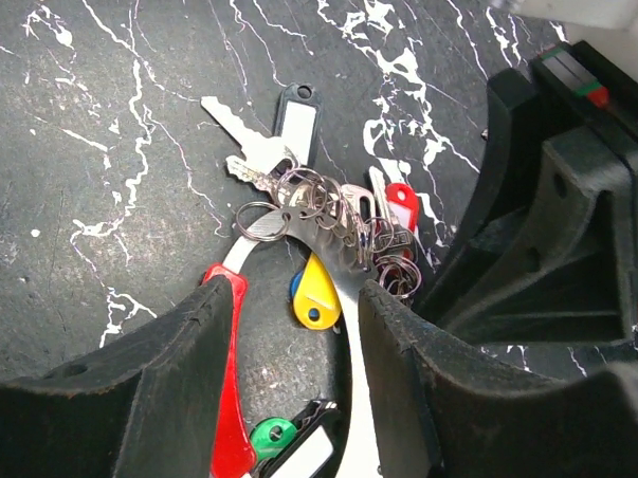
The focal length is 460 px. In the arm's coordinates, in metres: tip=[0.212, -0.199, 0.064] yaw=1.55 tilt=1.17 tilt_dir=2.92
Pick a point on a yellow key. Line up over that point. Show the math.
Yellow key: at (316, 302)
Spot straight below the gripper: (245, 301)
Gap right in the image ≈ 0.031 m
Gap up in the image ≈ 0.000 m
Image right, in the arm's axes = (cos(yaw), sin(yaw)) = (cos(1.55), sin(1.55)) = (0.021, 1.000)
Image up, in the arm's axes = (-sin(yaw), cos(yaw)) = (-1.000, 0.021)
Move = gap right × image right + gap up × image up = 0.031 × (0.021, 1.000) + 0.000 × (-1.000, 0.021) = (0.001, 0.031) m
New position = tip + move = (0.212, -0.199) + (0.001, 0.031) = (0.213, -0.168) m
Distance to move = √(0.001² + 0.031²) = 0.031 m
Lined up to begin with (within 0.02 m)? 0.031 ≥ 0.02, so no
